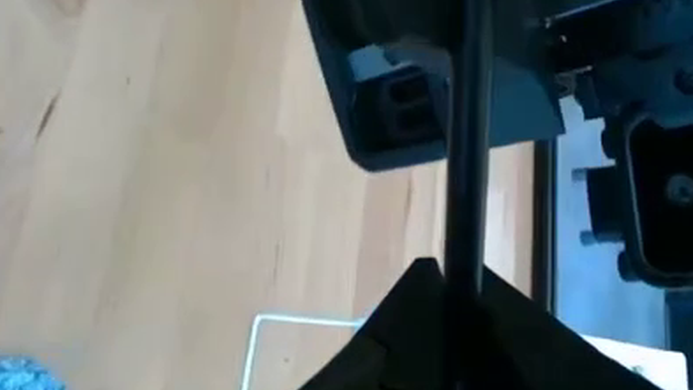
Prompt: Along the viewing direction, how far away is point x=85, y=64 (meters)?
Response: 0.358

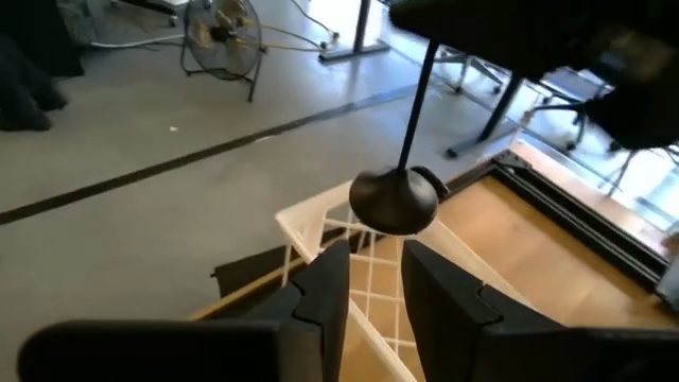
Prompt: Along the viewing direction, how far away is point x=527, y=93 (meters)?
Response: 2.822

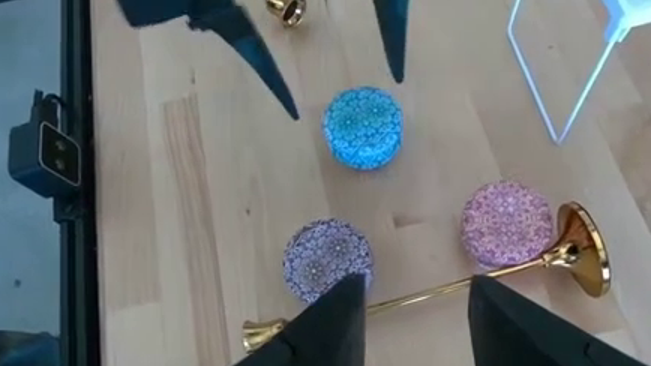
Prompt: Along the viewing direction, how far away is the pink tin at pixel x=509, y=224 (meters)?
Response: 0.326

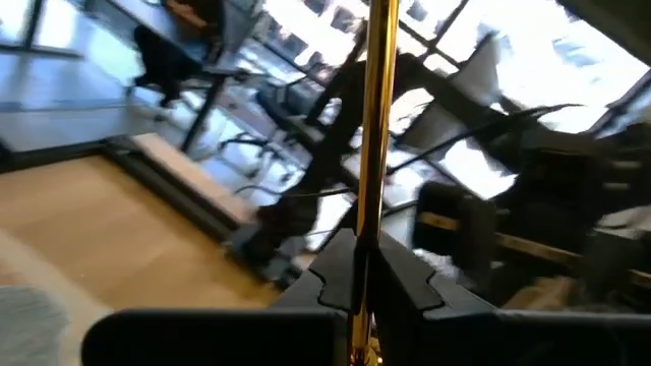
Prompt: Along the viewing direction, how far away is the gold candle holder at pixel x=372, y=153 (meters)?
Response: 0.089

